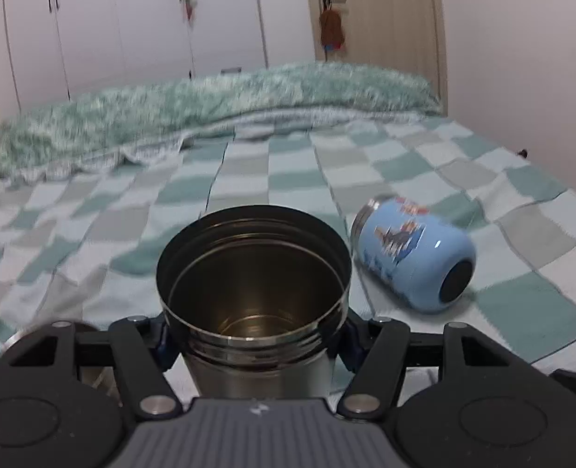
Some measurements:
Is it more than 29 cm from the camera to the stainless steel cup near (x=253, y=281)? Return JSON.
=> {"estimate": false}
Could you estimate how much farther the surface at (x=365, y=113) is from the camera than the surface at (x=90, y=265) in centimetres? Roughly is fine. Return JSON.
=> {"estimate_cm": 49}
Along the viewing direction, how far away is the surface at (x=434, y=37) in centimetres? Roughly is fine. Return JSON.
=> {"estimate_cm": 190}
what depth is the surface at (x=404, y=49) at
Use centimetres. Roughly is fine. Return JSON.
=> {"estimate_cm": 193}
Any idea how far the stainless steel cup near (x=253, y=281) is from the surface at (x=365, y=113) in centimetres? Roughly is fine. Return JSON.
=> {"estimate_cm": 85}
